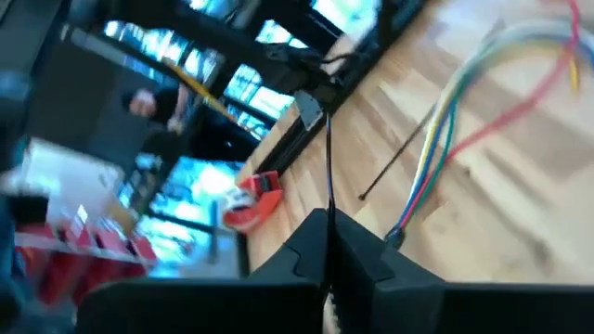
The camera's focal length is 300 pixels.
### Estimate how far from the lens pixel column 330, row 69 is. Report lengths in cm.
62.8 cm

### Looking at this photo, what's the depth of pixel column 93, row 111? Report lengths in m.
3.199 m

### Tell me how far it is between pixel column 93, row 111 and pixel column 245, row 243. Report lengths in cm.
334.0 cm

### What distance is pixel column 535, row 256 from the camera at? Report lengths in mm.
272 mm

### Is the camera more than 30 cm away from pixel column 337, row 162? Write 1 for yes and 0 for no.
1

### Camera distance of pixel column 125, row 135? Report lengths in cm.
336.8 cm

